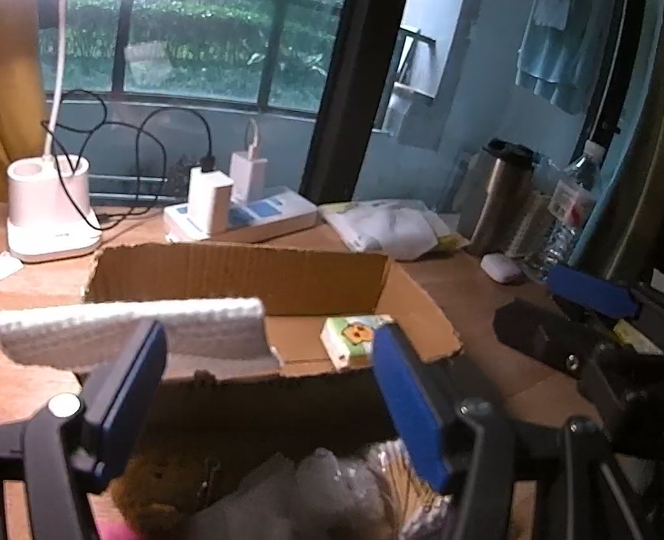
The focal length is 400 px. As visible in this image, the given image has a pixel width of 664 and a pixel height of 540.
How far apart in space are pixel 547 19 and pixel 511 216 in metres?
1.548

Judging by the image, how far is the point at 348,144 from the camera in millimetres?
590

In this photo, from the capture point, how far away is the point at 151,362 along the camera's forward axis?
9.8 cm

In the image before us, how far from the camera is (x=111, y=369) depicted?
0.086m

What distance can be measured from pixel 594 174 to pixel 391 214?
0.314m

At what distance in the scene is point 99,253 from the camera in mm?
250

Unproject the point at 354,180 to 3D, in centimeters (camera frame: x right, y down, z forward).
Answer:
(3.9, -14.7, 63.6)

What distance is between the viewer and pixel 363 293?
14.87 inches

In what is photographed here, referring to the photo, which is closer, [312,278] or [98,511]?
[98,511]

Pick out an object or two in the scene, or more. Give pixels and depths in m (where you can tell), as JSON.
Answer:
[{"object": "white textured cloth", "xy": [135, 333]}, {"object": "brown plush", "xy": [154, 490], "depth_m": 0.192}, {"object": "green tissue pack", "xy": [353, 339], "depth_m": 0.312}, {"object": "open cardboard box", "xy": [244, 275], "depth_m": 0.321}, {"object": "lit desk lamp", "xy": [55, 218], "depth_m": 0.324}]

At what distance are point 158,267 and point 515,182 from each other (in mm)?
475

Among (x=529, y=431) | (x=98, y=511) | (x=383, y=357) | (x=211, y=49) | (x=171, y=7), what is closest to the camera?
(x=529, y=431)

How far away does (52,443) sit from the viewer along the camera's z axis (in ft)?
0.183

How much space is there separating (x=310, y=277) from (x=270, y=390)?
14.2cm

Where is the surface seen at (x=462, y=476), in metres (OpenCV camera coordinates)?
(0.029, 0.043, 0.071)

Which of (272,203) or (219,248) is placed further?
(272,203)

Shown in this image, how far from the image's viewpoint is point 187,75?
0.477 meters

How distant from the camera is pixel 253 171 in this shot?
449 mm
